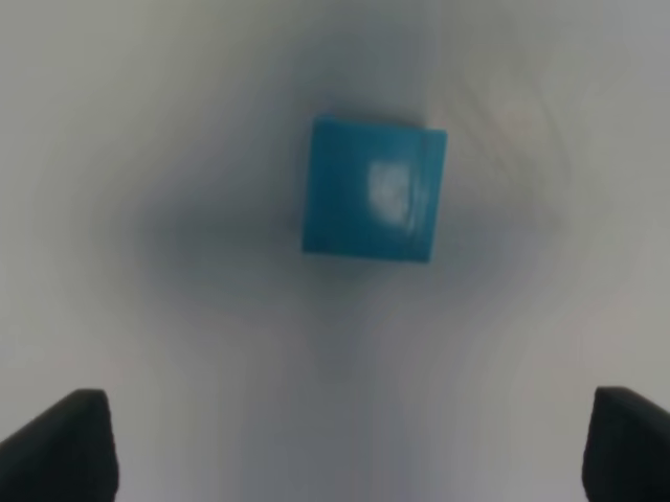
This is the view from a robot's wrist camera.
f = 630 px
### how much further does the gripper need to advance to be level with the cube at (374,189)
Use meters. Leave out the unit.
0.084

